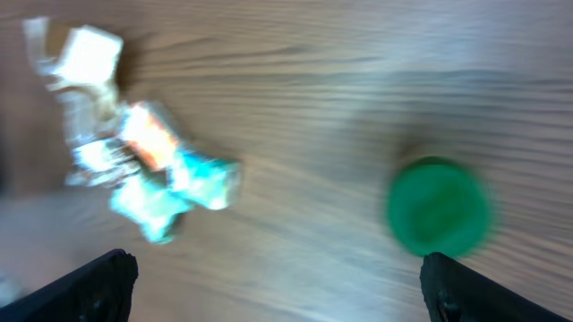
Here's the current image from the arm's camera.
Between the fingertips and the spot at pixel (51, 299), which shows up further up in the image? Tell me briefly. In the image, the fingertips appear further up.
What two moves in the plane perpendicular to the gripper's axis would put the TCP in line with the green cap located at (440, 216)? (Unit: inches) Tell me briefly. You'd move 3.9 inches to the right and 1.5 inches down.
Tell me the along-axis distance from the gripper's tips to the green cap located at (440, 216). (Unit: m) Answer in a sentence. The approach depth from the fingertips to the green cap located at (440, 216) is about 0.081 meters.
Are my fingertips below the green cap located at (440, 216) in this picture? Yes.
